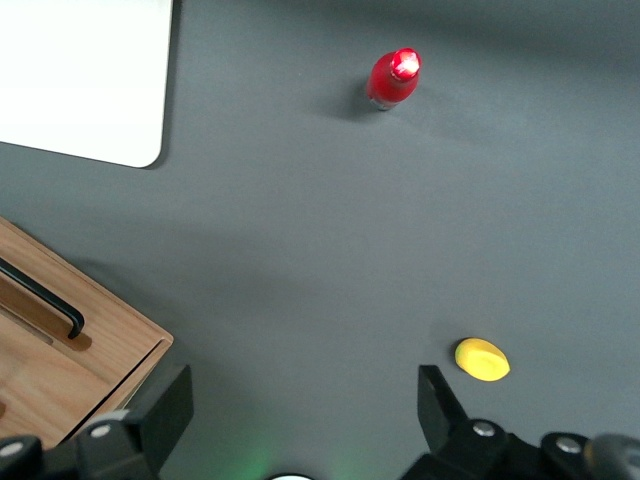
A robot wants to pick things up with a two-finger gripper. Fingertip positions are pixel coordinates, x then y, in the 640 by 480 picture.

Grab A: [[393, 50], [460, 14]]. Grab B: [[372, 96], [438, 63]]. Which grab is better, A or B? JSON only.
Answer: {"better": "B", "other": "finger_hits_object"}

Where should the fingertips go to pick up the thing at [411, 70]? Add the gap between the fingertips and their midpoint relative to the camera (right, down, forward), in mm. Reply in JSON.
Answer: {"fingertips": [[376, 53], [417, 94]], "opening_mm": 57, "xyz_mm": [72, -165, 381]}

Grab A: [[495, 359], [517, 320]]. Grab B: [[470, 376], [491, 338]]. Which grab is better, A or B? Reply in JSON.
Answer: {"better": "B", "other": "finger_hits_object"}

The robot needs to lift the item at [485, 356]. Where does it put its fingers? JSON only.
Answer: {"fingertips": [[467, 378], [494, 335]]}

